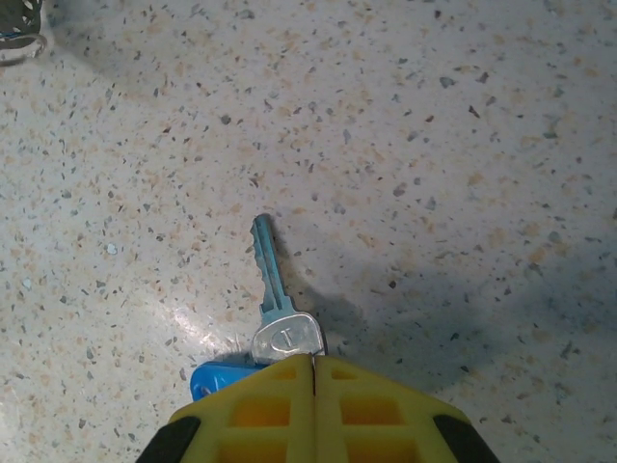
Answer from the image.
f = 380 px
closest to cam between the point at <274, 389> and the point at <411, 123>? the point at <274, 389>
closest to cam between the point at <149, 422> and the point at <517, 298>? the point at <517, 298>
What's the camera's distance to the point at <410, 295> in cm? 10.8 centimeters
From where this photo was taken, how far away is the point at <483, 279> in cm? 10.4 centimeters
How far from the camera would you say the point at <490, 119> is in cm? 10.6 centimeters
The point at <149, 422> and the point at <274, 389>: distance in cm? 7.9 centimeters
